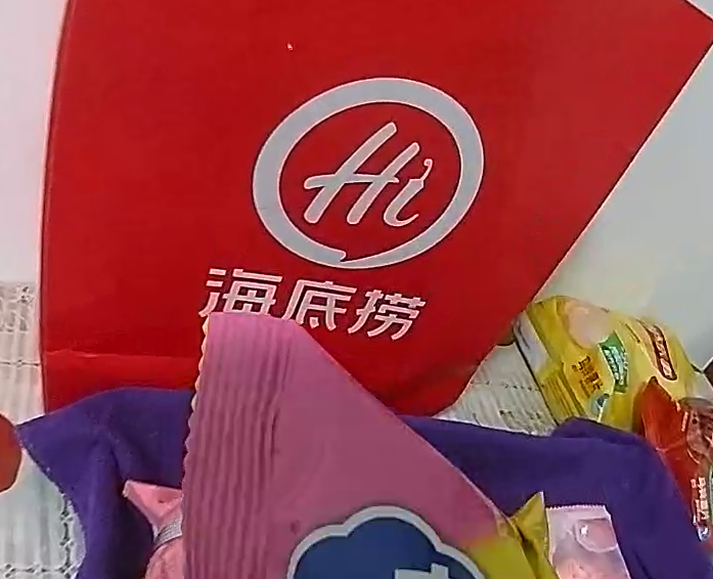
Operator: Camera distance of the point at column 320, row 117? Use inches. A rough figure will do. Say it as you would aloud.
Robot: eight inches
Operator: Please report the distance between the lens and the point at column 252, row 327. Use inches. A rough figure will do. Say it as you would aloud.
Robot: four inches
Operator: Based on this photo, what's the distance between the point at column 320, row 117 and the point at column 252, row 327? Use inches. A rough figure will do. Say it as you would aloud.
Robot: five inches
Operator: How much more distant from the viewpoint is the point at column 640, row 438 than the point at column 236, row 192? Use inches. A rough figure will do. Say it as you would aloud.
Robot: six inches
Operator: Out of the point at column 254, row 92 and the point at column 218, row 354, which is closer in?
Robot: the point at column 218, row 354
